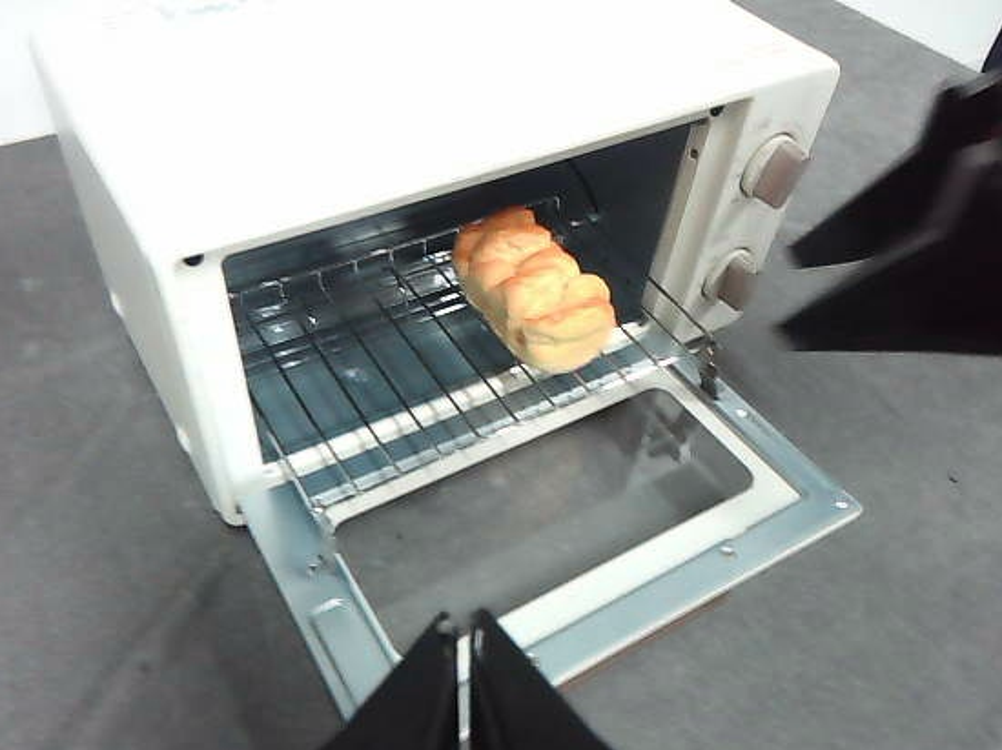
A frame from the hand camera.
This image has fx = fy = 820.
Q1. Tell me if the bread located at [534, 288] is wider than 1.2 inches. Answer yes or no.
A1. Yes.

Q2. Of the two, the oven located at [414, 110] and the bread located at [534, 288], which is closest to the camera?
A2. oven

